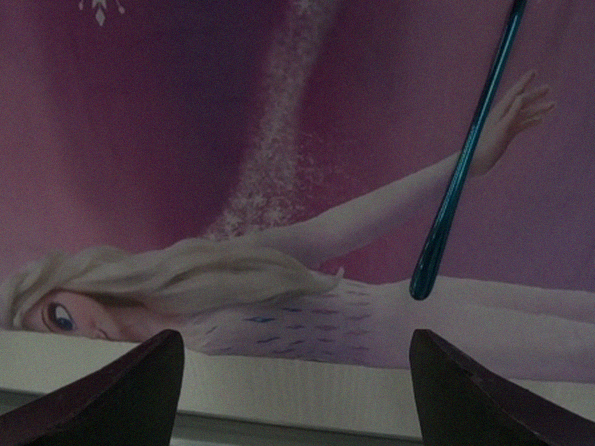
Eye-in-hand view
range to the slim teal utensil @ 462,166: 23.3 centimetres
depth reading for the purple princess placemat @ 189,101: 23.5 centimetres
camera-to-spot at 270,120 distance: 23.5 centimetres
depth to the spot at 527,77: 21.0 centimetres
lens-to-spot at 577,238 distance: 23.8 centimetres
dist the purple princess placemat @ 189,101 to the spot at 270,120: 3.6 centimetres
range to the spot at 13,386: 36.6 centimetres
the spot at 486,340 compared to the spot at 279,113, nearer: the spot at 279,113
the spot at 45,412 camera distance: 8.5 centimetres
